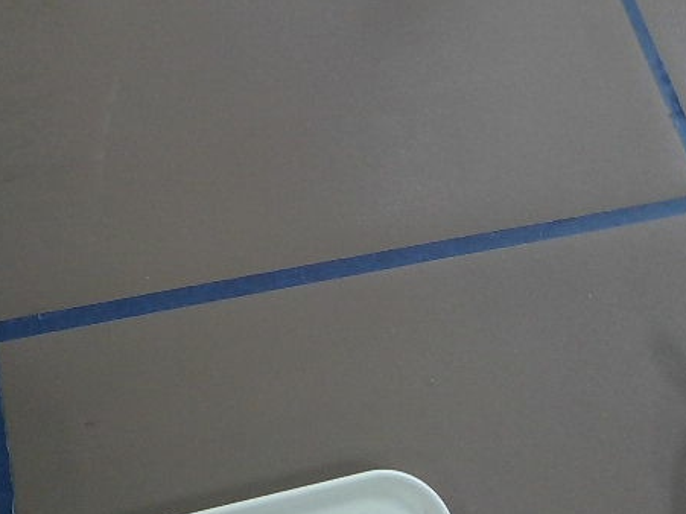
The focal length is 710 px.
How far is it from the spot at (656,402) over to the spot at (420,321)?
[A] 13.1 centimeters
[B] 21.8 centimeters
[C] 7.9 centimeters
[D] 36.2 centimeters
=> A
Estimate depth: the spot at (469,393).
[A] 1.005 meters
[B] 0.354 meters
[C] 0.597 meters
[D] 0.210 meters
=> B
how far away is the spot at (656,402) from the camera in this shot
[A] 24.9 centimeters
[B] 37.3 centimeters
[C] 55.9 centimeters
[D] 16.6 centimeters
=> B
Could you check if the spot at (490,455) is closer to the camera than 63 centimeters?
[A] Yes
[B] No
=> A
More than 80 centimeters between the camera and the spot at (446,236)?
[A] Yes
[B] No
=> B
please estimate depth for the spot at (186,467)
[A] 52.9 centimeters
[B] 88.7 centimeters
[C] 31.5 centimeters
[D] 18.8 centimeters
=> C
